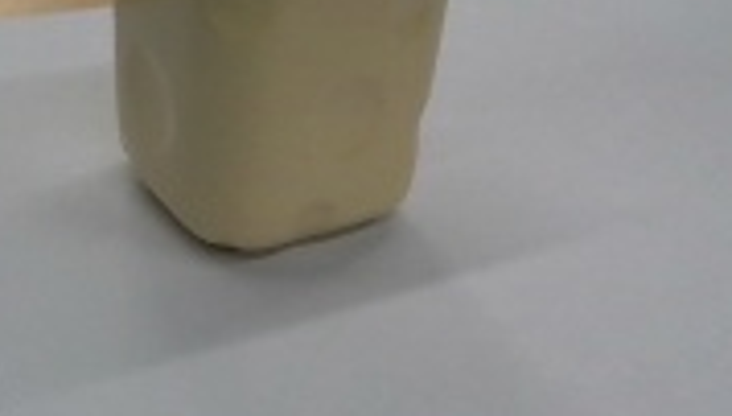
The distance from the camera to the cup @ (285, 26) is 24 centimeters.
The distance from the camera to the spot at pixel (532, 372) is 25 centimeters.
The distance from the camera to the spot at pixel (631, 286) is 29 centimeters.
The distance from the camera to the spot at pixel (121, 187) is 31 centimeters.
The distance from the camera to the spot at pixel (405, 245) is 30 centimeters.
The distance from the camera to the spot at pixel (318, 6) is 24 centimeters.
